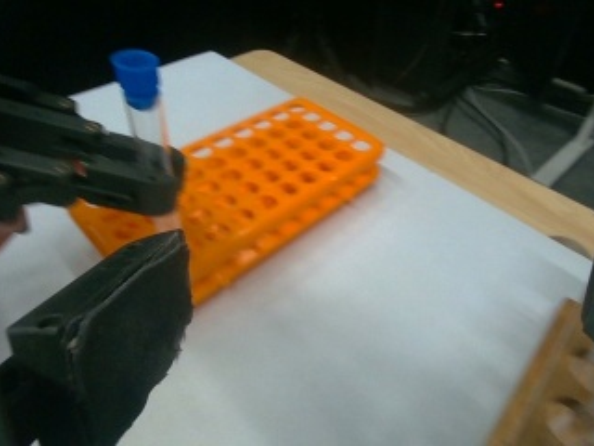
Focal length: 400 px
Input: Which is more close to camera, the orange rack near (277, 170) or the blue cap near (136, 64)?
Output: The blue cap
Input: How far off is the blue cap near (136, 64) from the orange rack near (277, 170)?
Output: Around 0.185 meters
